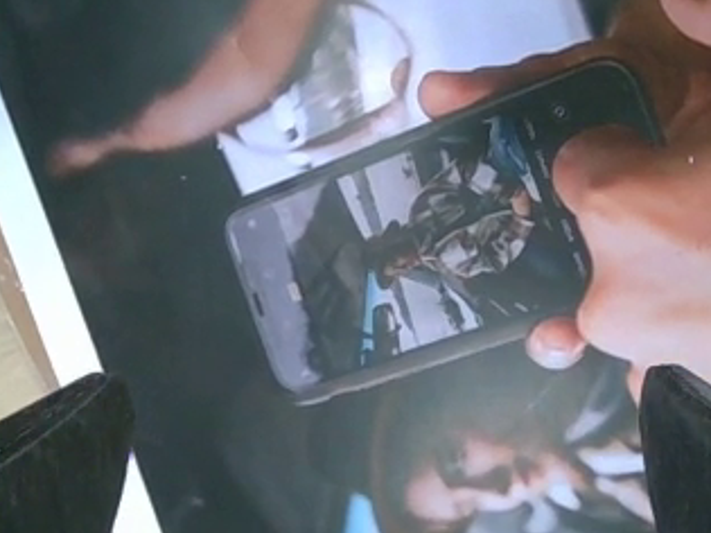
Which is closer to where the photo was taken from, the spot at pixel (10,432) or the spot at pixel (488,71)? Format: JSON

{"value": "spot at pixel (10,432)"}

Which is closer to where the photo was taken from, the spot at pixel (215,493) or the spot at pixel (536,127)? Format: JSON

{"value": "spot at pixel (536,127)"}

Which is closer to where the photo was taken from, the spot at pixel (418,310) or the spot at pixel (66,459)? Format: JSON

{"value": "spot at pixel (66,459)"}

How far off is the spot at pixel (249,367) from whoever took this picture (cm)? Format: JSON

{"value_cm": 32.1}

How long would a straight line from the spot at pixel (418,310) to the spot at pixel (536,127) be (cm)? Format: JSON

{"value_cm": 6.7}

Please determine how far apart the spot at pixel (249,367) and the spot at pixel (66,459) are. [cm] Format: JSON

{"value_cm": 19.7}

Between the spot at pixel (488,71) and the spot at pixel (10,432), how far is it (cm)? Format: JSON

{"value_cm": 19.5}

